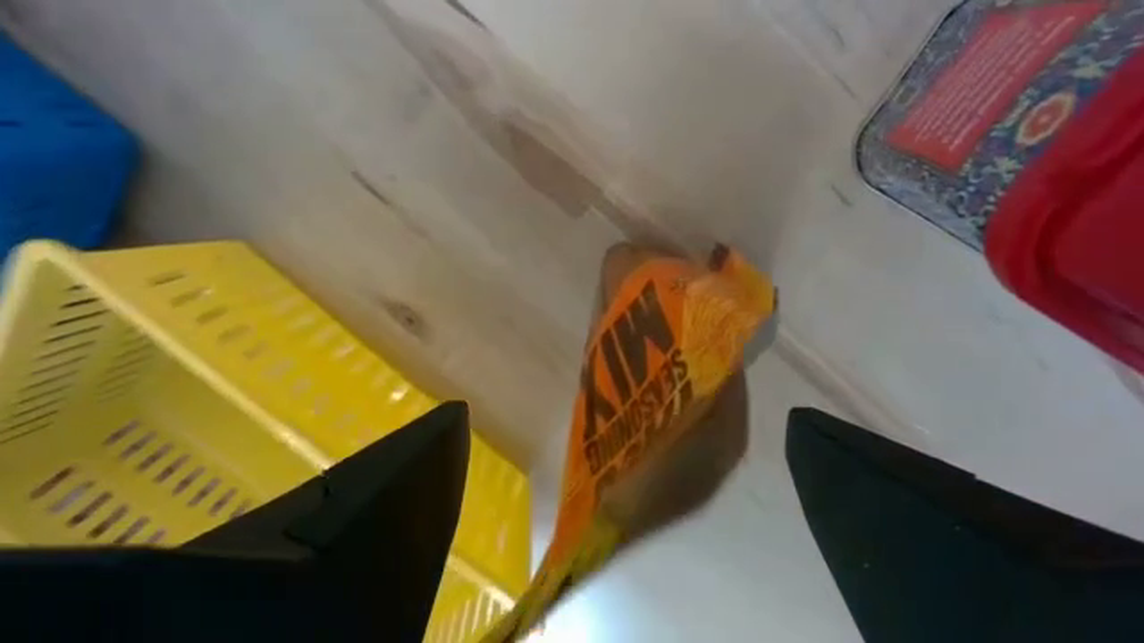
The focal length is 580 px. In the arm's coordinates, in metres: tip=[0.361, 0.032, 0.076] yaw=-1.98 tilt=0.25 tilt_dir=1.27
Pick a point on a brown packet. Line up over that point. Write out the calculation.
Brown packet: at (621, 475)
Going straight down, the gripper lands at: (630, 427)
Error right in the image ~ 0.001 m
Error up in the image ~ -0.004 m
Image right, in the arm's axes = (cos(yaw), sin(yaw)) = (cos(-1.98), sin(-1.98)) = (-0.398, -0.917)
Image up, in the arm's axes = (-sin(yaw), cos(yaw)) = (0.917, -0.398)
Move = error right * image right + error up * image up = 0.001 * (-0.398, -0.917) + (-0.004) * (0.917, -0.398) = (-0.004, 0.001) m
Target = tip + move = (0.361, 0.032) + (-0.004, 0.001) = (0.357, 0.033) m
Distance to move = sqrt((-0.004)**2 + 0.001**2) = 0.004 m
Lined up to begin with (within 0.02 m)? 0.004 < 0.02, so yes
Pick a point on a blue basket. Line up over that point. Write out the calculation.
Blue basket: at (68, 150)
Going straight down, the gripper lands at: (630, 427)
Error right in the image ~ -0.148 m
Error up in the image ~ 0.047 m
Image right, in the arm's axes = (cos(yaw), sin(yaw)) = (cos(-1.98), sin(-1.98)) = (-0.398, -0.917)
Image up, in the arm's axes = (-sin(yaw), cos(yaw)) = (0.917, -0.398)
Move = error right * image right + error up * image up = -0.148 * (-0.398, -0.917) + 0.047 * (0.917, -0.398) = (0.102, 0.117) m
Target = tip + move = (0.361, 0.032) + (0.102, 0.117) = (0.463, 0.149) m
Distance to move = sqrt(0.102**2 + 0.117**2) = 0.155 m
Lined up to begin with (within 0.02 m)? 0.155 >= 0.02, so no
